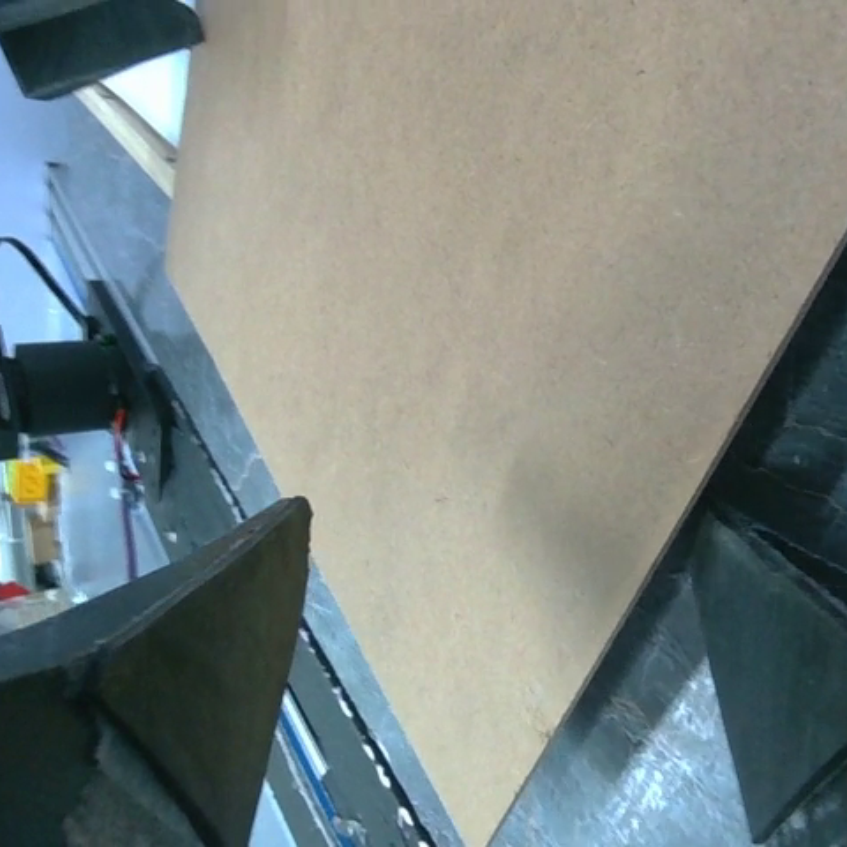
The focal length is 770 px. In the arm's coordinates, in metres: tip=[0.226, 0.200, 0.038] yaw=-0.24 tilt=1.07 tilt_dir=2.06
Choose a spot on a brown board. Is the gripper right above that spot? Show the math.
Brown board: pixel (523, 198)
Going straight down, the gripper lands at: (574, 494)
Error right in the picture: about -0.017 m
Error up in the picture: about 0.063 m
Picture right, in the arm's axes = (cos(yaw), sin(yaw)) = (cos(-0.24), sin(-0.24)) = (0.971, -0.238)
Picture up, in the arm's axes = (-sin(yaw), cos(yaw)) = (0.238, 0.971)
Move = error right * picture right + error up * picture up = -0.017 * (0.971, -0.238) + 0.063 * (0.238, 0.971) = (-0.002, 0.065) m
New position = tip + move = (0.226, 0.200) + (-0.002, 0.065) = (0.224, 0.265) m
Length of the move = sqrt((-0.002)^2 + 0.065^2) = 0.065 m
Lined up (within 0.02 m)? 0.065 >= 0.02, so no
